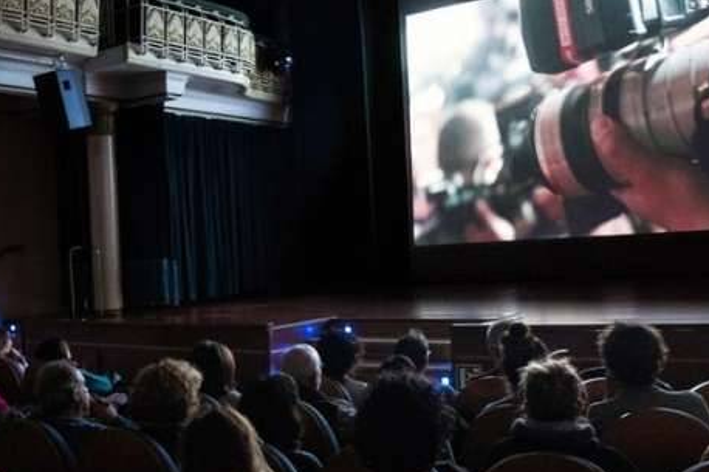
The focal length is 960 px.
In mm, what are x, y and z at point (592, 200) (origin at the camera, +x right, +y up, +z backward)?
(2656, 395, -10785)

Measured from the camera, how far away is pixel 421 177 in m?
12.3

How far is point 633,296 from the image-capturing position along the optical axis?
9302 mm

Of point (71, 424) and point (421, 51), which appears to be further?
point (421, 51)

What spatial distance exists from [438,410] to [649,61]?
28.4ft

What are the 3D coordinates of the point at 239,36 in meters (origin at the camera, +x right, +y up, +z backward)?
(-1.48, 2.55, -12.46)

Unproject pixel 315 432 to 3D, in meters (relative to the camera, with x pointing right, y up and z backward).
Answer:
(-0.15, -0.75, -3.62)

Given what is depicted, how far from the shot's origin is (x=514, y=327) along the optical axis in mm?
4231

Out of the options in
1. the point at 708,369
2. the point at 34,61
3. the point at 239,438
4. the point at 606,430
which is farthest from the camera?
the point at 34,61

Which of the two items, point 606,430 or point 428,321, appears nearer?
point 606,430

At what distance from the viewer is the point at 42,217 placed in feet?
40.7

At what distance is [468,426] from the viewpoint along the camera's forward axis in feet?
12.6

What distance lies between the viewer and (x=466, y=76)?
11.8 meters

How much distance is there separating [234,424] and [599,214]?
9.06m

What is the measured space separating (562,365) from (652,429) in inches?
15.2

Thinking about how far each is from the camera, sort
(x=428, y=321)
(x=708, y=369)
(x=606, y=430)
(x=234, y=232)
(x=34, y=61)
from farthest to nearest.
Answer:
(x=234, y=232) → (x=34, y=61) → (x=428, y=321) → (x=708, y=369) → (x=606, y=430)

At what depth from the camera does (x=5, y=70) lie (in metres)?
10.4

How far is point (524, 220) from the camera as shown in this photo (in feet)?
37.1

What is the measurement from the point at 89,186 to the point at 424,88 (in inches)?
171

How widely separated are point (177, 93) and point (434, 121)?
3.15m

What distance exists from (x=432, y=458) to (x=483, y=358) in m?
4.24

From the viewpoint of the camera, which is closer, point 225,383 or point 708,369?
point 225,383

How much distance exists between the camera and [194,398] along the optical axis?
3.35m
